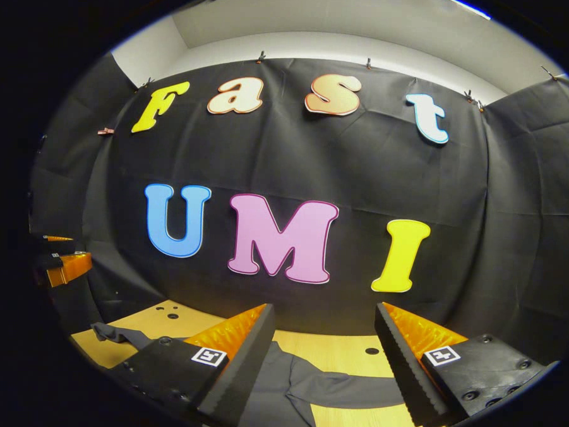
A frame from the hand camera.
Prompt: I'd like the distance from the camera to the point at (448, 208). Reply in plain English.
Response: From the lens, the point at (448, 208) is about 22.4 inches away.

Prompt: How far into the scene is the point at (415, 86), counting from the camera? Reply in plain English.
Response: Measured from the camera, the point at (415, 86) is 24.5 inches away.

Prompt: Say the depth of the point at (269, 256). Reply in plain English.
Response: The point at (269, 256) is at a depth of 26.3 inches.

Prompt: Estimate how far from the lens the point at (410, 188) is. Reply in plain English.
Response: The distance between the lens and the point at (410, 188) is 23.4 inches.

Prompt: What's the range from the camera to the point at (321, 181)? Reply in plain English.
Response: The depth of the point at (321, 181) is 25.3 inches.

